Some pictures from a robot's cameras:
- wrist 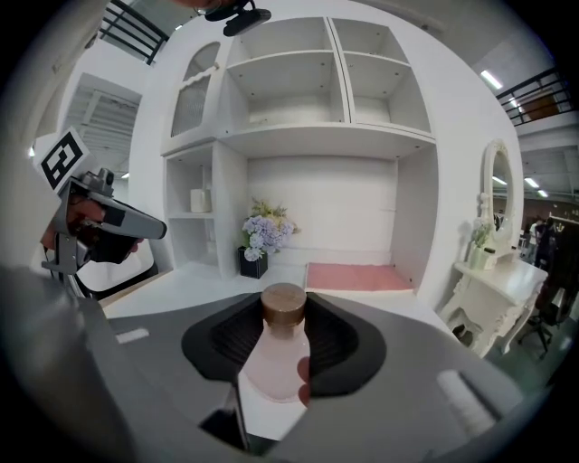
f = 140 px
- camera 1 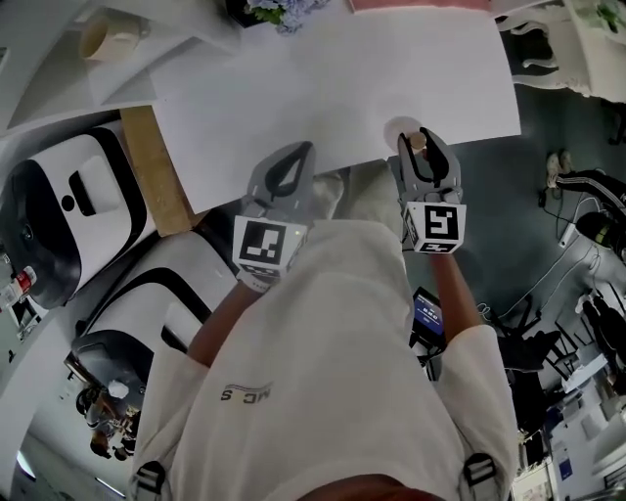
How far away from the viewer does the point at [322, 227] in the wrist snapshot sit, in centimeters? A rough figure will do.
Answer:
Looks like 64 cm.
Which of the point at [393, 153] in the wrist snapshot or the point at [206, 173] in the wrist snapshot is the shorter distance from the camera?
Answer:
I'd say the point at [393, 153] in the wrist snapshot.
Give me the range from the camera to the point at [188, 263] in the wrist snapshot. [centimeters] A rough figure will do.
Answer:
59 cm or so.
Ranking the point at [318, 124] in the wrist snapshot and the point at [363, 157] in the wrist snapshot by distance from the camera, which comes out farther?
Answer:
The point at [363, 157] in the wrist snapshot is deeper.
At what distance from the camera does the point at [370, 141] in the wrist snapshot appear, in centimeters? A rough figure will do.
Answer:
Roughly 39 cm.
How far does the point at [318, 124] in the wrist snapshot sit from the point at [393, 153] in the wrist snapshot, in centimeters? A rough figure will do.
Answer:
37 cm or so.
